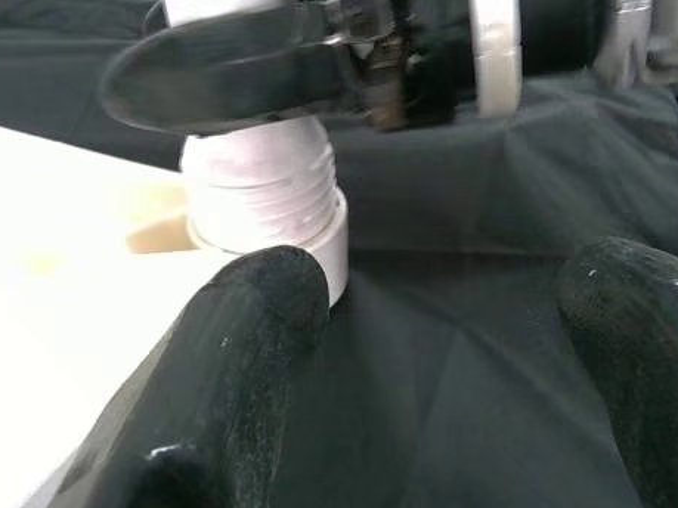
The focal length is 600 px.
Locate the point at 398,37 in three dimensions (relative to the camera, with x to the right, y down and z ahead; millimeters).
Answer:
(14, -53, 143)

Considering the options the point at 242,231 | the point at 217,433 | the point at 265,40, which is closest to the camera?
the point at 217,433

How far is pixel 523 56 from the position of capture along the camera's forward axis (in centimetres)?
14.6

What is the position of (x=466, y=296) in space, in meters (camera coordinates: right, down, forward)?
(0.054, 0.018, 0.251)

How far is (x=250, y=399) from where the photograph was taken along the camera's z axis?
68 millimetres

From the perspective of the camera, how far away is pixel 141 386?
0.216 ft

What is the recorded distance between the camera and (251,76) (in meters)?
0.14

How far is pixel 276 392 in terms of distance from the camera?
3.02 inches

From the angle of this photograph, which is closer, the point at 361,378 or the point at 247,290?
the point at 247,290

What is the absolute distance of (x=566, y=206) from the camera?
0.28m

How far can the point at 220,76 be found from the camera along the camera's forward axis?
141 mm

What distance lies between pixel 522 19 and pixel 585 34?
0.059 ft

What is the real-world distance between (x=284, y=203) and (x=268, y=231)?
0.036ft

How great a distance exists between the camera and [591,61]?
150 mm

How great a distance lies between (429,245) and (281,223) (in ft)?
0.31

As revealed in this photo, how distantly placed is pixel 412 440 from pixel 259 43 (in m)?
0.14

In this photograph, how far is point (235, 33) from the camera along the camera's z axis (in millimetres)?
141

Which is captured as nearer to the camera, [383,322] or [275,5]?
[275,5]

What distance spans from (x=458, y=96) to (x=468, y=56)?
11 millimetres

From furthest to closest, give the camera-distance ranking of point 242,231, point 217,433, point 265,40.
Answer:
point 242,231 → point 265,40 → point 217,433

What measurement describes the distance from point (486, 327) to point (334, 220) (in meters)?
0.08

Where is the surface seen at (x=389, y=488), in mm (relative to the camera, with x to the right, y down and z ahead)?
(16, 76, 195)

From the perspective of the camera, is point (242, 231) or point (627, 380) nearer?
point (627, 380)
